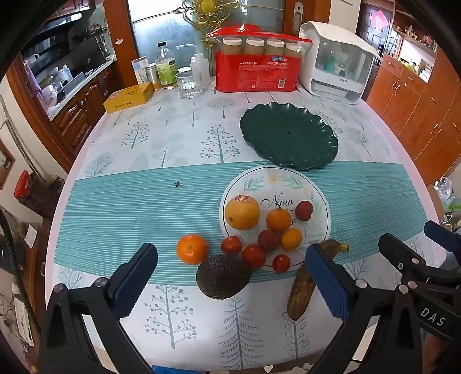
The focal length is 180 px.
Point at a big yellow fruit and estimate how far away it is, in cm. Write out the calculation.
Position in the image: (242, 213)
Opposite edges: (224, 211), (260, 214)
Size in the image = √((260 - 224)² + (214 - 211)²) = 36 px
Physical size ≈ 5.2 cm
Depth = focal length × physical size / size in the image = 180 × 5.2 / 36 = 26.0 cm
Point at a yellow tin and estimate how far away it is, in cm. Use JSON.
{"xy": [128, 96], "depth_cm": 48.0}
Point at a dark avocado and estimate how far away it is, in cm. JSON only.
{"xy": [223, 276], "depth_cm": 19.4}
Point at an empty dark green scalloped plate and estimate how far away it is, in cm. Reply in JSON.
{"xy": [288, 135], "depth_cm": 39.3}
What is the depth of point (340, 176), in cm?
33.9
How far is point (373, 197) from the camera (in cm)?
31.0
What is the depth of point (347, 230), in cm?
27.6
